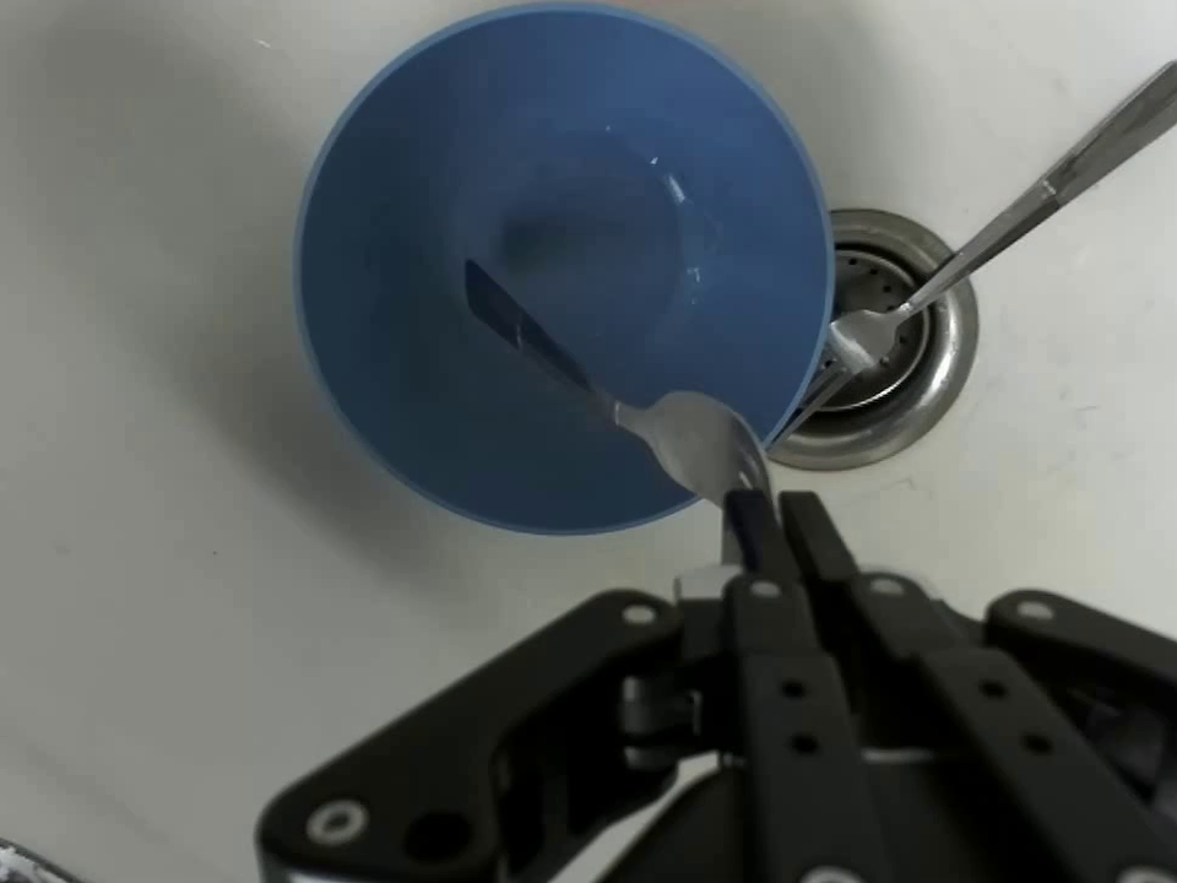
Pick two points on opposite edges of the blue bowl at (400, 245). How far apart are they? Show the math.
Actual size ≈ 16.6 cm
Edges: (351, 428), (774, 105)
Size in pixels = √((774 − 351)² + (428 − 105)²) = 532 px
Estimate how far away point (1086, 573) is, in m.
0.407
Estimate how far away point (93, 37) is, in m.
0.282
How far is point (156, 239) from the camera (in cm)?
31.1
